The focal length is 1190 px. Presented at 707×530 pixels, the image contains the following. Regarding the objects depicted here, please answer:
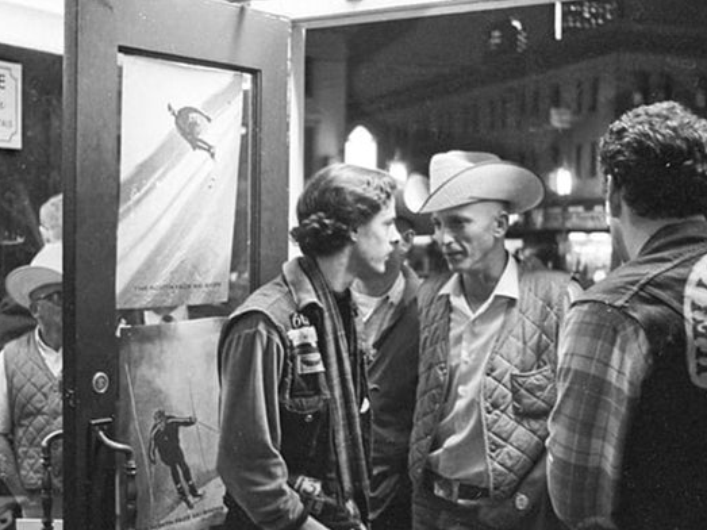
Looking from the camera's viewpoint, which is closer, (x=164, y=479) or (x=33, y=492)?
(x=164, y=479)

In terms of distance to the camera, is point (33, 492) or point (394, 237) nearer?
point (394, 237)

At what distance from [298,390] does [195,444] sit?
1.19 feet

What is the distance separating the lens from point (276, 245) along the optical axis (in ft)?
11.4

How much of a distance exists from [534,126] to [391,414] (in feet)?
2.85

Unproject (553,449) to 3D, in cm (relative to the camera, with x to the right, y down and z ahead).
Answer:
(48, 44, 286)

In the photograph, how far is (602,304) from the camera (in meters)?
2.76

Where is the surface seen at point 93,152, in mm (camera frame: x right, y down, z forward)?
(-636, -277, 2893)

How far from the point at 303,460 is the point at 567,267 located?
883 mm

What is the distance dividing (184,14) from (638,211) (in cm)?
129

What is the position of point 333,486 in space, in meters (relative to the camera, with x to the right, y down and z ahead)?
(-0.05, 0.59, 3.21)

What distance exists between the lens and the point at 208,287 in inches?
134

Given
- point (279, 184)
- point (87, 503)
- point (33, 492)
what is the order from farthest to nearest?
1. point (33, 492)
2. point (279, 184)
3. point (87, 503)

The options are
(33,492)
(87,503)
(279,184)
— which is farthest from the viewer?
(33,492)

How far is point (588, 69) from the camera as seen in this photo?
9.52 feet

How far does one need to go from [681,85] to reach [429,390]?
3.30 feet

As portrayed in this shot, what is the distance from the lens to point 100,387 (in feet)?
9.56

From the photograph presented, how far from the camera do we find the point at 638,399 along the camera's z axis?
2.63 metres

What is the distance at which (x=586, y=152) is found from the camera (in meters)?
2.89

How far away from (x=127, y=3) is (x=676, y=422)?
1.64 meters

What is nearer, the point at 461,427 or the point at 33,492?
the point at 461,427

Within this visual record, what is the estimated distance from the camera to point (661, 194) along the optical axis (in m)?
2.69

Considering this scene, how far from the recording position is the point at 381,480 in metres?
3.24
